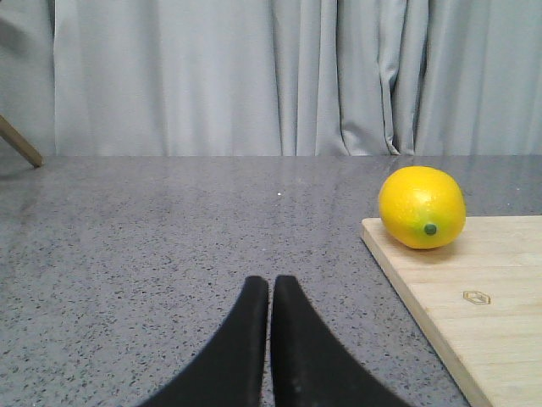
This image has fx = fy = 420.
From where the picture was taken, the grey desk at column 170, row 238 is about 404 mm away.
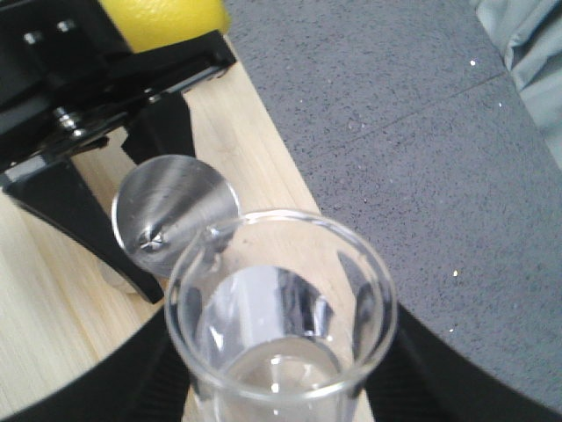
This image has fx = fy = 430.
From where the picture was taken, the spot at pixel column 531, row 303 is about 436 mm away.
